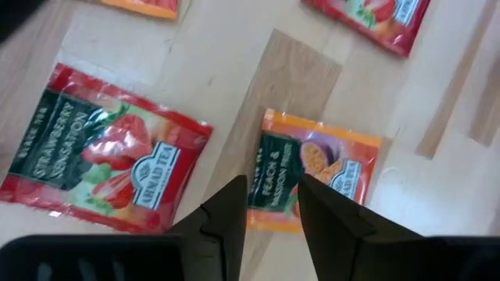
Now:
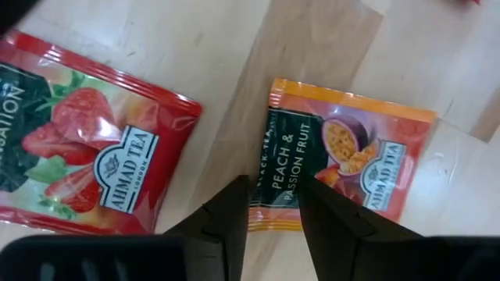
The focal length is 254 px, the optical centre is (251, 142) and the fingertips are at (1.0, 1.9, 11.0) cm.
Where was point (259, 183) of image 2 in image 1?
[252, 189]
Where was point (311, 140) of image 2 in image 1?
[292, 157]
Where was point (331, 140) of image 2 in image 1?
[307, 158]
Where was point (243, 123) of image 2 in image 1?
[242, 142]
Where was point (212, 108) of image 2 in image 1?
[219, 130]
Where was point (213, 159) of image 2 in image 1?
[219, 169]
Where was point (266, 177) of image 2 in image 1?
[257, 185]
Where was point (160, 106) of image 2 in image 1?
[182, 128]
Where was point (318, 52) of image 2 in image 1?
[296, 90]
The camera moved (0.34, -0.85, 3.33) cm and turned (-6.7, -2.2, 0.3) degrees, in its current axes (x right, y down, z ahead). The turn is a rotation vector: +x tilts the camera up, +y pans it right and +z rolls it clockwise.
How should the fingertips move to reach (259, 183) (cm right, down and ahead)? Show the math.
Same point in image 1: (252, 189)
Lens distortion: small
Without the rotation = (252, 189) rotated by (6.7, 2.2, -0.3) degrees = (262, 159)
Parallax in y = 159 − 183 = -24 px
Pixels from centre = 159 − 142 = 17 px
Depth = (focal length × move down − pixels from centre × move ahead) / parallax = (254 × (-0.85) − 17 × 3.33) / (-24) = (-215.9 − 56.61) / (-24) = -272.51 / (-24) = 11.4 cm
Right of the camera = (x − centre x) × depth / focal length = (259 − 251) × 11.4 / 254 = 0.4 cm
Down from the camera = (y − centre y) × depth / focal length = (183 − 142) × 11.4 / 254 = 1.8 cm
Offset = (right, down, depth) − fingertips = (0.4, 1.8, 11.4) − (1.0, 1.9, 11.0) = (-0.6, -0.1, 0.4) cm
Between the fingers? yes
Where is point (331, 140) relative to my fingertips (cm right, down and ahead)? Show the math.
Same point in image 1: (307, 158)
Lens distortion: small, but the parallax is too slight for a reliable depth
Estimated depth ≈ 10.7 cm
Right of the camera = (x − centre x) × depth / focal length = (331 − 251) × 10.7 / 254 = 3.4 cm
Down from the camera = (y − centre y) × depth / focal length = (140 − 142) × 10.7 / 254 = -0.1 cm
Offset = (right, down, depth) − fingertips = (3.4, -0.1, 10.7) − (1.0, 1.9, 11.0) = (2.4, -2.0, -0.3) cm
Between the fingers? no
